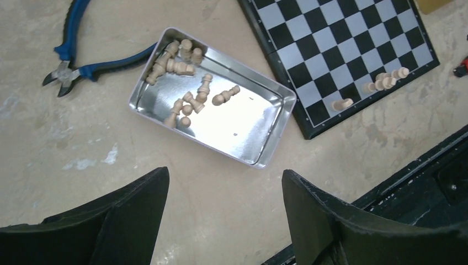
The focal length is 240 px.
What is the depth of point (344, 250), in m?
0.066
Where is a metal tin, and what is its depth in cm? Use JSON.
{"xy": [238, 128], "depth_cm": 35.4}
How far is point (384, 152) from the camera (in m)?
0.408
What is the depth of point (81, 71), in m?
0.295
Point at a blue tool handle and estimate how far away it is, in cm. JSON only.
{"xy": [65, 49], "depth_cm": 29.2}
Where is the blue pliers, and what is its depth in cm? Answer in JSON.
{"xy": [69, 74], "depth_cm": 29.6}
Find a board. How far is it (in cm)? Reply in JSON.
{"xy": [334, 41], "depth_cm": 37.0}
